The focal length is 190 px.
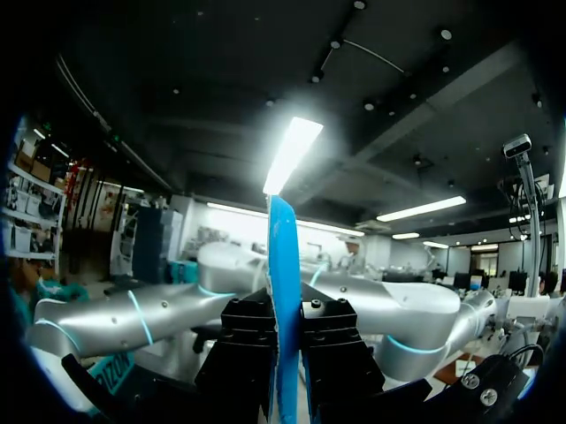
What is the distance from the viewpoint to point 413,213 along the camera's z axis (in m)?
3.29

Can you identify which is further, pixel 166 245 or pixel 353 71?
pixel 166 245

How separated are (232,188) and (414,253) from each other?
249.82 inches

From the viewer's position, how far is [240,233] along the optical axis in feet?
17.88

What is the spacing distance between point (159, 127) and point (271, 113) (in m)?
2.28

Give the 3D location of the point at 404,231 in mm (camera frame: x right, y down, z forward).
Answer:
(3954, 501, 5499)

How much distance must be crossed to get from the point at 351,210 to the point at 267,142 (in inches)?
134.78

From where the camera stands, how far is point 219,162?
3.85m

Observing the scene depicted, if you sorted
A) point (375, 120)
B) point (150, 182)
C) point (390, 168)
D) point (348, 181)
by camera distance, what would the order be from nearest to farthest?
point (375, 120) < point (390, 168) < point (348, 181) < point (150, 182)

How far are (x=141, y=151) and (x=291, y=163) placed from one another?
139.03 inches

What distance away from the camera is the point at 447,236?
4.86 m

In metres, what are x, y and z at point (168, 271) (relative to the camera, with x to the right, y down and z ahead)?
(-1.335, 0.606, 1.705)

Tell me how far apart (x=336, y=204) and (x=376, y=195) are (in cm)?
137.7

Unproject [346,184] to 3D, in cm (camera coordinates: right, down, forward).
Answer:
(121.1, -69.5, 377.0)

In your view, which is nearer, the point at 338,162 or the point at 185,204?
the point at 338,162

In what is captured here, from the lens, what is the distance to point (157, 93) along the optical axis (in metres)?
1.83

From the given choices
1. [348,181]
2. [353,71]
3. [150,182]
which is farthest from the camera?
[150,182]

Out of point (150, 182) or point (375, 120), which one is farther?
point (150, 182)

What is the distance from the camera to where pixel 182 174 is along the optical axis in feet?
14.70

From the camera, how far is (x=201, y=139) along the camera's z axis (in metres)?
3.01

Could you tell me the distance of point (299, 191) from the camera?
4.21 meters

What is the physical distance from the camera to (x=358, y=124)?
6.883ft

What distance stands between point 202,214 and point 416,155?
5704mm
